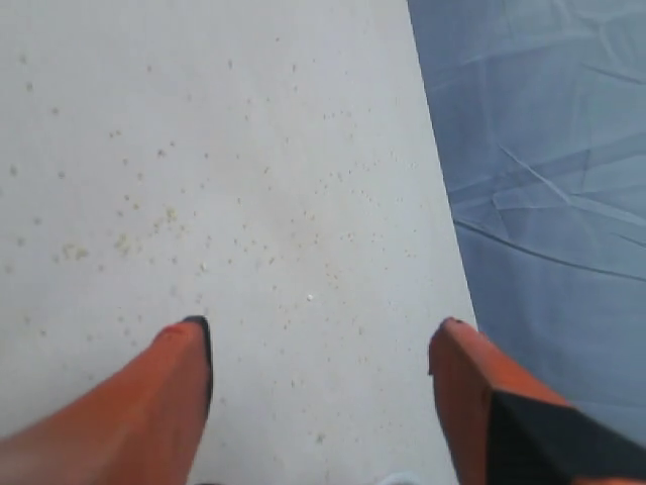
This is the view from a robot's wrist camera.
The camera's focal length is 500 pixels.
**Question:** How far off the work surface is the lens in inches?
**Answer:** 5.5

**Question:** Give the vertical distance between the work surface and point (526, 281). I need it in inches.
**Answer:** 0.7

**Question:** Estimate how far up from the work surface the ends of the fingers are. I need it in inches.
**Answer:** 2.8

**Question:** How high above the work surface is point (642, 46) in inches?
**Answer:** 5.3

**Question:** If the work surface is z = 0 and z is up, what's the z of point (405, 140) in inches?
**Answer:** 0.0

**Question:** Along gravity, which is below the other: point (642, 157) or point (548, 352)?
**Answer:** point (548, 352)

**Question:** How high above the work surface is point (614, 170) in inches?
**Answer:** 4.2

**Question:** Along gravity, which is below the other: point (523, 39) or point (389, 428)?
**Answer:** point (389, 428)

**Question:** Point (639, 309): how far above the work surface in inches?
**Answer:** 4.7

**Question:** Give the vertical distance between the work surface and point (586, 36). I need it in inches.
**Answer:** 3.7

